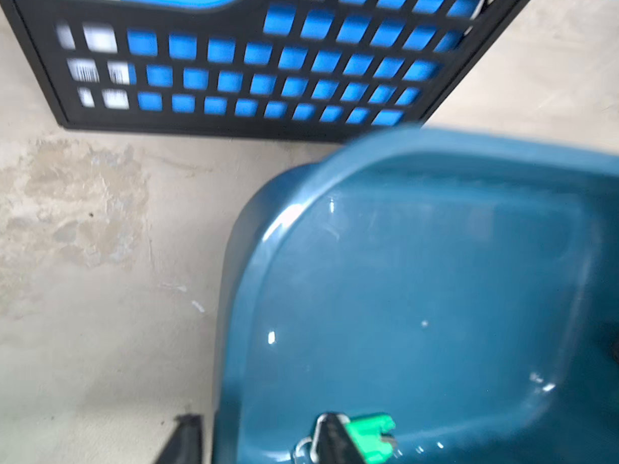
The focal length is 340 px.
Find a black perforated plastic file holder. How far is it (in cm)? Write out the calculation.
Pixel: (340, 52)
Edges: (20, 42), (491, 42)
Span in pixels = 491 - 20 = 471 px
True span ≈ 24.9 cm
Distance from the camera = focal length × true span / span in pixels = 340 × 24.9 / 471 = 18.0 cm
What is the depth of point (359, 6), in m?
0.167
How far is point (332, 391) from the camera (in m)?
0.165
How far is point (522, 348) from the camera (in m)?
0.186
